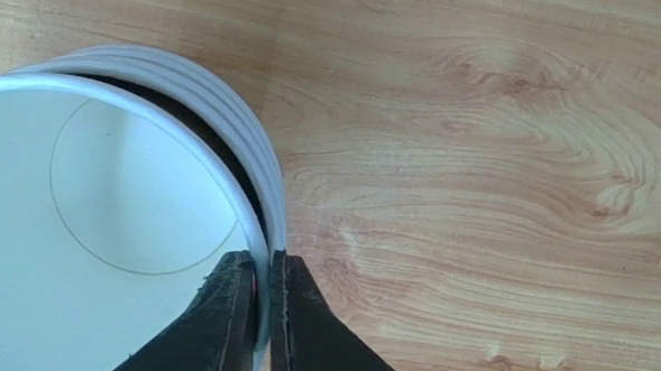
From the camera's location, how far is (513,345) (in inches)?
12.55

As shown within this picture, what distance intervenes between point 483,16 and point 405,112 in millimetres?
46

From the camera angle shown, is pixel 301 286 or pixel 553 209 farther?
pixel 553 209

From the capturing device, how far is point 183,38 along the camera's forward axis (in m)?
0.276

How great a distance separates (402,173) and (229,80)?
3.09 inches

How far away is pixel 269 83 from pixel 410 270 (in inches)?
3.83

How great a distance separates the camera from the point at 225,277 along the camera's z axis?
0.124 metres

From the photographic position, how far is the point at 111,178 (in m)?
0.210

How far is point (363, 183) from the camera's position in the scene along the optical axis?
0.971ft

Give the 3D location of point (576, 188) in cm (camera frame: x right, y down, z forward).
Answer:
(9.8, 0.1, 30.3)

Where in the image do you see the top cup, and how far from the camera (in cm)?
(38, 241), 19.3 cm

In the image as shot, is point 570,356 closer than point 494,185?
No

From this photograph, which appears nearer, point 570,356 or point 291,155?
point 291,155

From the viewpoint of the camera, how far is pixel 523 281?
1.022 ft

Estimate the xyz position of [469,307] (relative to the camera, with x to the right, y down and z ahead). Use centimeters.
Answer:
(5.8, 5.2, 31.3)

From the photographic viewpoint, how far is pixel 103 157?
0.681 feet

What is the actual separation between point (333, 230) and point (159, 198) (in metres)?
0.103

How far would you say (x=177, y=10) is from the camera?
0.897 feet
